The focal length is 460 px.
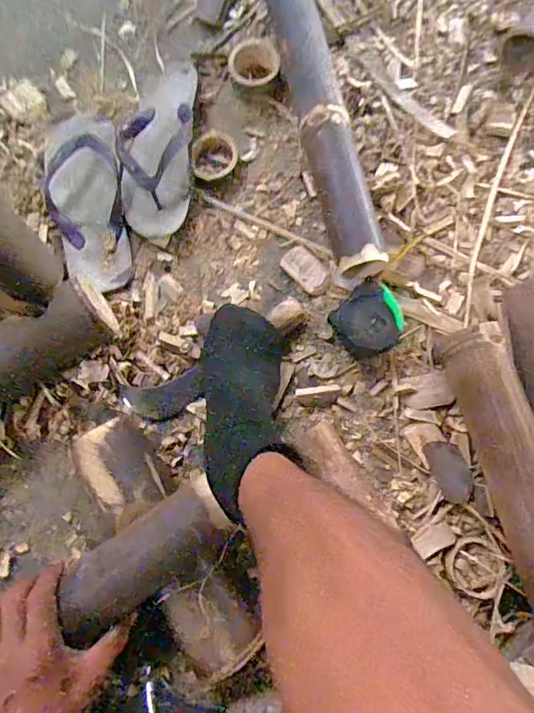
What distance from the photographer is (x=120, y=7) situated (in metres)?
0.659

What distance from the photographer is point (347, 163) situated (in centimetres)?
54.1

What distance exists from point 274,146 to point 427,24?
0.936 feet

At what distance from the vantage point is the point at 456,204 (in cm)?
59.2

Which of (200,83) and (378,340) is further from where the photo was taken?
(200,83)

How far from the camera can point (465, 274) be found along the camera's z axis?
57.7 centimetres

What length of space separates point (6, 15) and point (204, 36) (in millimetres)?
289

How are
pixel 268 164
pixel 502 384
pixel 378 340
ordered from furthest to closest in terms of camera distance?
pixel 268 164 → pixel 378 340 → pixel 502 384

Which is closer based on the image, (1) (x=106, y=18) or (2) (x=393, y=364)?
(2) (x=393, y=364)

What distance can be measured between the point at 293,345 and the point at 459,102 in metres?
0.404

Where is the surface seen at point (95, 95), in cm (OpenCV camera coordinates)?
(-23.4, -35.6, 62.7)

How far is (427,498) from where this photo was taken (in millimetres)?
525

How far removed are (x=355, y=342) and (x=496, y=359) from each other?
0.155m

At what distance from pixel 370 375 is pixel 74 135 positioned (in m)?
0.487

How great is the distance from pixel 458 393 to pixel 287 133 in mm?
403

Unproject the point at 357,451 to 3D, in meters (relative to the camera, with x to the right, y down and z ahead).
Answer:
(0.107, 0.112, 0.542)

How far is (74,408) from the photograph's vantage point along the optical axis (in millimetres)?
559

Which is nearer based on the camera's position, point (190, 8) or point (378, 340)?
point (378, 340)

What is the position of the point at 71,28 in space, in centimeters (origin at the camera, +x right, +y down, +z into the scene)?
(-27.9, -46.7, 65.4)

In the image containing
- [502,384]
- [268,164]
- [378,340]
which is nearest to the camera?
[502,384]

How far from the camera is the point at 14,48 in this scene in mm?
647

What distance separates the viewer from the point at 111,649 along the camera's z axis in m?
0.444

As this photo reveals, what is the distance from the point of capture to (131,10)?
656 mm
